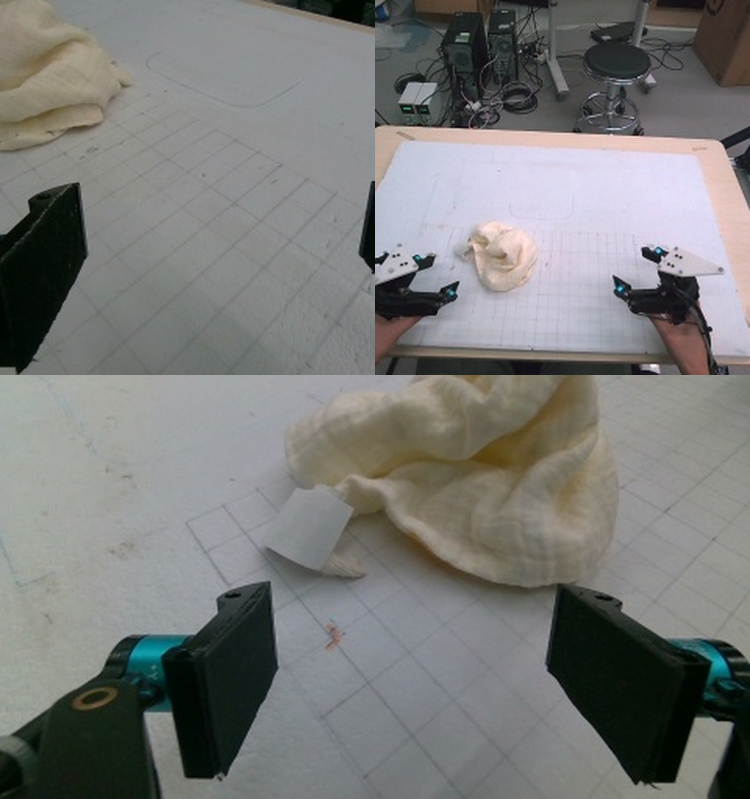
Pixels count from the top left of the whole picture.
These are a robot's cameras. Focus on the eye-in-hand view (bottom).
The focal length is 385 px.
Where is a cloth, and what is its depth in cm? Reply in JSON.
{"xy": [478, 473], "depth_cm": 16.9}
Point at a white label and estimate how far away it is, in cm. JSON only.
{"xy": [310, 529], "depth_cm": 16.7}
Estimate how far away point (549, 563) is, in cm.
15.5
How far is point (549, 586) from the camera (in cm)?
16.7
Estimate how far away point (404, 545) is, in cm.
17.9
